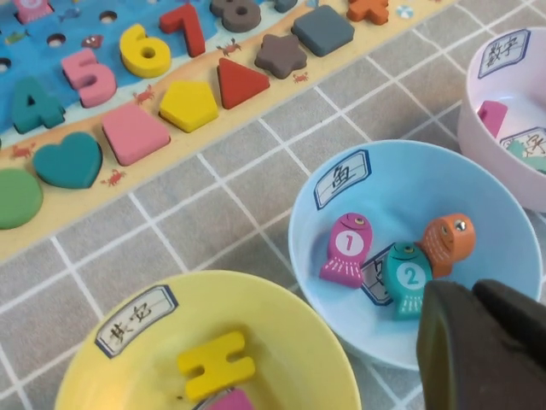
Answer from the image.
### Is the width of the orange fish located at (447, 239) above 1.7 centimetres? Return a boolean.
true

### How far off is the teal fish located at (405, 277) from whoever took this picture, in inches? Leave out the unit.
10.7

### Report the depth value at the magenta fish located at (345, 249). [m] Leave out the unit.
0.276

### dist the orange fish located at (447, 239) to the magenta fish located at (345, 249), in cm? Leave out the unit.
5.2

